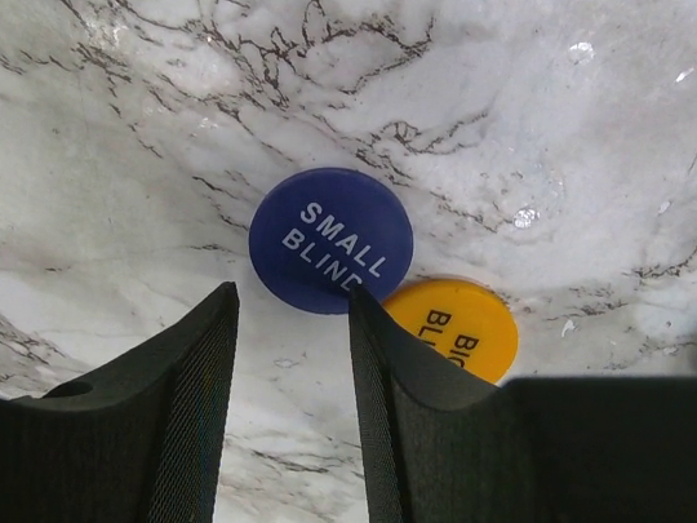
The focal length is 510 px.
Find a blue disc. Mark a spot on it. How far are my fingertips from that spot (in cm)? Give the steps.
Where the fingertips would meet: at (292, 295), depth ≈ 14.9 cm
Blue disc: at (329, 230), depth ≈ 14.1 cm
Forward = object depth − fingertip depth = 14.1 − 14.9 = -0.8 cm
Right of the fingertips ≈ 1.1 cm
Down from the fingertips ≈ -1.9 cm
Total distance = √(forward² + right² + down²) = √((-0.8)² + 1.1² + (-1.9)²) = 2.3 cm
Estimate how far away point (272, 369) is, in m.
0.18
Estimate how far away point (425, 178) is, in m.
0.14
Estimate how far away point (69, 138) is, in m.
0.14
